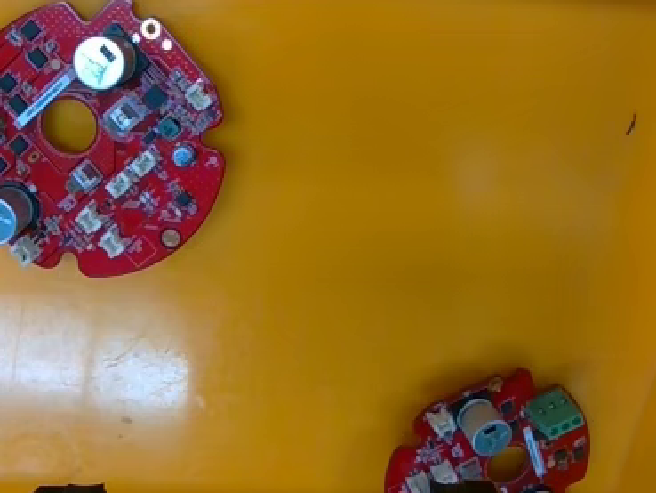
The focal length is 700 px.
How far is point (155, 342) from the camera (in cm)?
27.0
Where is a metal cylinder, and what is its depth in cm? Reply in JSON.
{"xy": [482, 424], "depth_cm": 26.1}
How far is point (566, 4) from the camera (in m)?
0.228
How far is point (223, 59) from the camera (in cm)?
23.1
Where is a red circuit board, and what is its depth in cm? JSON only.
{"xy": [162, 210], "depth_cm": 23.4}
